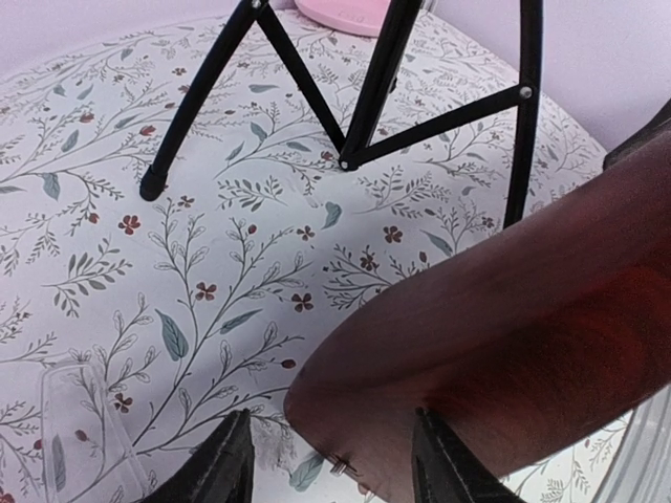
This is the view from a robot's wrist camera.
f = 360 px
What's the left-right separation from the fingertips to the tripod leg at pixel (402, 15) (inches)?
1.6 inches to the right

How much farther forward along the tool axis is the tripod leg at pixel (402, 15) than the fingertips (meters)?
0.166 meters

